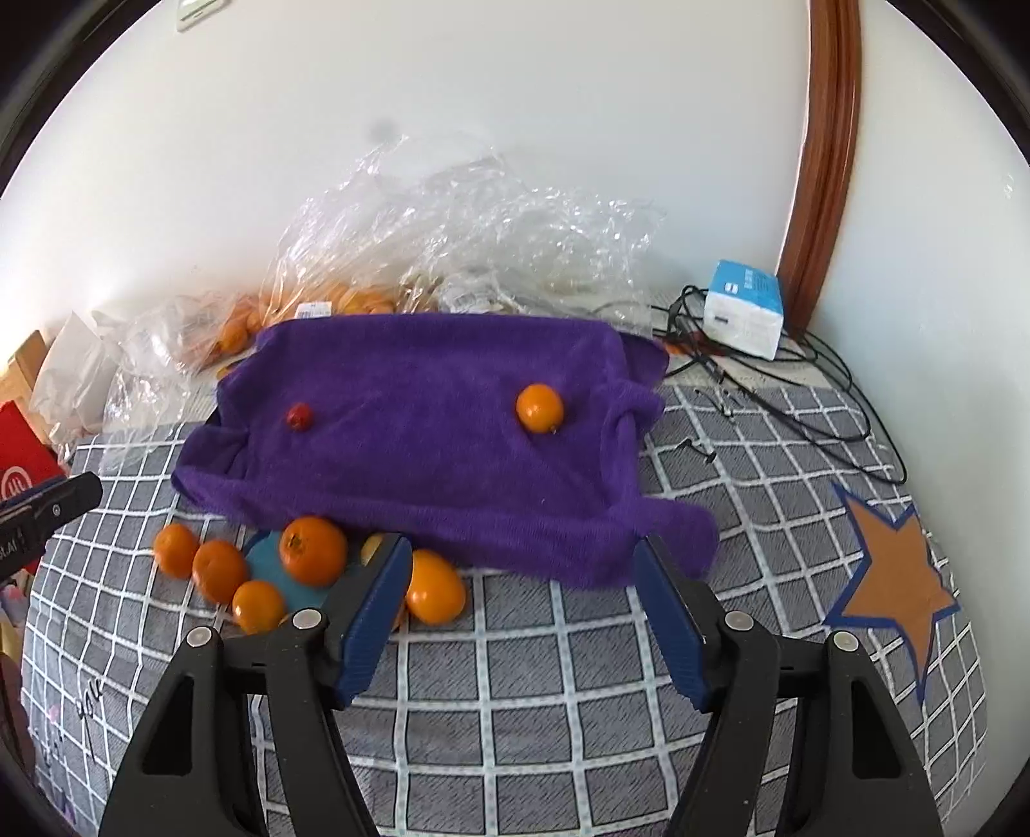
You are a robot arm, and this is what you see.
To correct an aim that landed on the orange fruit at column 313, row 547 when the small orange at column 541, row 411 was the target, which way in the image should it move, right or left?
1. right 2. left
1. right
Suppose a lens blur is added that grows stronger with distance from the camera. Which of the orange fruit at column 313, row 547 or the blue-white tissue pack would be less blurred?
1. the orange fruit 2. the blue-white tissue pack
1. the orange fruit
In a left-to-right scan of the image, is the blue-white tissue pack met after or before the midpoint?
1. after 2. before
1. after
Using pixel coordinates with the origin at the top-left corner, does the small orange at column 541, row 411 have a larger x value than the blue-white tissue pack?
1. no 2. yes
1. no
Would the blue-white tissue pack need a longer hook than the orange fruit at column 313, row 547 to pull it in to the camera?
1. no 2. yes
2. yes
